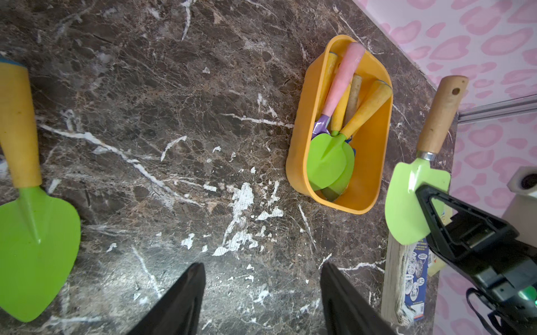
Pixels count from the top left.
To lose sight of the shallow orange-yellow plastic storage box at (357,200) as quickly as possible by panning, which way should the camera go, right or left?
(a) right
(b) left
(b) left
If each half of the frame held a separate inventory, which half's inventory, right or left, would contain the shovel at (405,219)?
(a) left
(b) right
(b) right
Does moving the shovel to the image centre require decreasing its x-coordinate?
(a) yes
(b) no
(a) yes
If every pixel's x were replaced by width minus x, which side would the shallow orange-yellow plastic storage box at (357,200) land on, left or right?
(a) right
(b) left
(b) left
